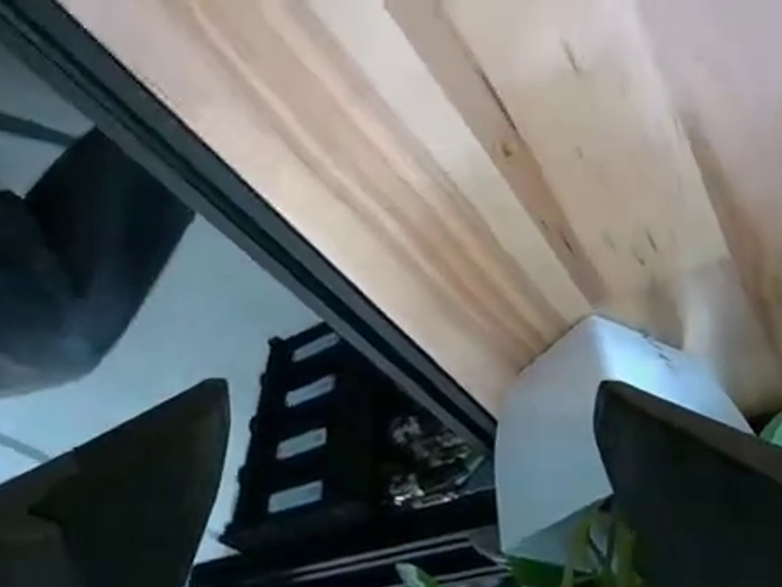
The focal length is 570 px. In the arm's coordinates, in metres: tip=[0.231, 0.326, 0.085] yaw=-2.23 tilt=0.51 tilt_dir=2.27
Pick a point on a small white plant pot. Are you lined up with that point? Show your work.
Small white plant pot: pixel (554, 481)
Spot straight below the gripper: (447, 171)
Offset right in the picture: about 0.045 m
Offset up in the picture: about -0.081 m
Picture right, in the arm's axes = (cos(yaw), sin(yaw)) = (cos(-2.23), sin(-2.23)) = (-0.612, -0.790)
Picture up, in the arm's axes = (-sin(yaw), cos(yaw)) = (0.790, -0.612)
Move = offset right * picture right + offset up * picture up = 0.045 * (-0.612, -0.790) + (-0.081) * (0.790, -0.612) = (-0.092, 0.014) m
New position = tip + move = (0.231, 0.326) + (-0.092, 0.014) = (0.139, 0.340) m
Distance to move = sqrt((-0.092)^2 + 0.014^2) = 0.093 m
Lined up (within 0.02 m)? 0.093 >= 0.02, so no
